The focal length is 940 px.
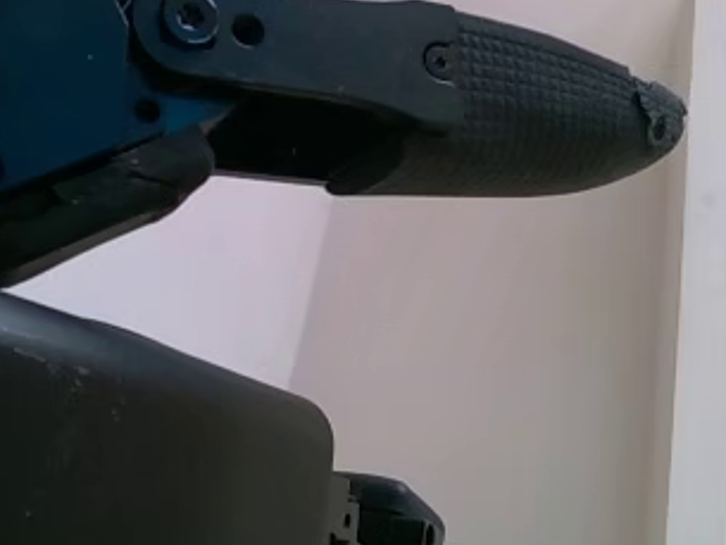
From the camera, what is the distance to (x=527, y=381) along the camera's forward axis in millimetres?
674

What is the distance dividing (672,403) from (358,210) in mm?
253

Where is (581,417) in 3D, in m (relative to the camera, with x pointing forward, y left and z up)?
(0.665, -0.145, -0.096)

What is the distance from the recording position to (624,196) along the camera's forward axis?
2.284ft

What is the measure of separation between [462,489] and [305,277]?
17.9cm

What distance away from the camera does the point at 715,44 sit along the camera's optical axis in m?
0.626

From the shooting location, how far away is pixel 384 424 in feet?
2.219

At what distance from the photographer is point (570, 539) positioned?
0.649 metres

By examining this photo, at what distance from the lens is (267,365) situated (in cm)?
62.7

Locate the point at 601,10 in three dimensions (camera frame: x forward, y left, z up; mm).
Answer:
(748, -187, 208)

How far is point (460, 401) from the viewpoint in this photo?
0.676 meters

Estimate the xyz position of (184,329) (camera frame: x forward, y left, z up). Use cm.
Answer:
(48.5, 9.3, -2.9)

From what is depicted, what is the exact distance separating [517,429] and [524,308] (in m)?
0.084

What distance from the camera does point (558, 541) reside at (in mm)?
650

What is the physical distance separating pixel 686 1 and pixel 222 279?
1.352ft

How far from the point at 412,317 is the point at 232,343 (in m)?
0.175

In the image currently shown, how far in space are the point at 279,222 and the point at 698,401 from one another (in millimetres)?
268

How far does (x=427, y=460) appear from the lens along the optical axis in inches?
26.35
